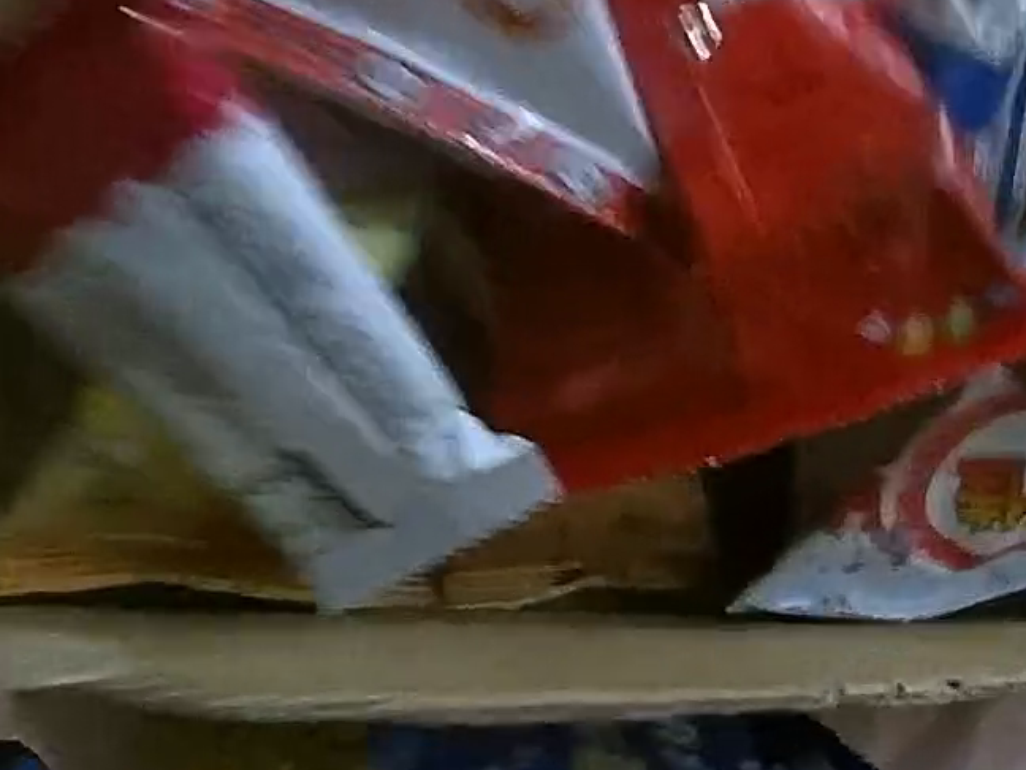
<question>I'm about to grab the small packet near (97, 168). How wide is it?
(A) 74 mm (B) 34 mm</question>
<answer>B</answer>
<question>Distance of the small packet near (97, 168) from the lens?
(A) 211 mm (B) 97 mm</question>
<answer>B</answer>
